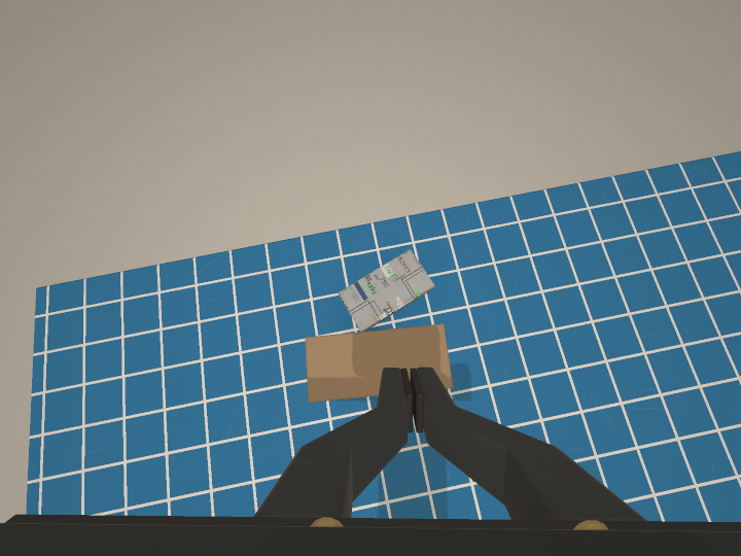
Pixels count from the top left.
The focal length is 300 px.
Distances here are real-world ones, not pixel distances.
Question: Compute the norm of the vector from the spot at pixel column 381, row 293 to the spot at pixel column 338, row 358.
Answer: ~0.18m

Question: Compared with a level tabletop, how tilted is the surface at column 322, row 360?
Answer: ~0°

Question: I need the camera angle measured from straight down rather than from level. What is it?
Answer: ~12°

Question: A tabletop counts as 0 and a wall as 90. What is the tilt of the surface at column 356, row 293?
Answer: ~0°

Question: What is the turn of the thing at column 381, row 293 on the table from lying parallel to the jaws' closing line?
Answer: ~31°

